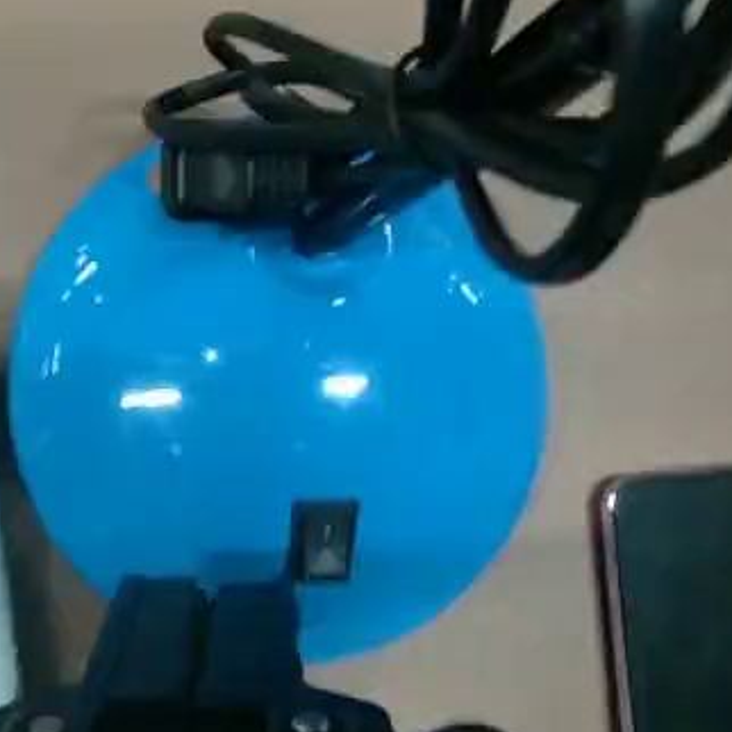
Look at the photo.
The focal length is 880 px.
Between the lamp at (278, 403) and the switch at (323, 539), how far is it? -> 4.0 centimetres
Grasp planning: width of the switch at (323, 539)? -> 1.4 centimetres
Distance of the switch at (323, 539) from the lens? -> 19.3 centimetres
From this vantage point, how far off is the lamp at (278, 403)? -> 21.9 centimetres
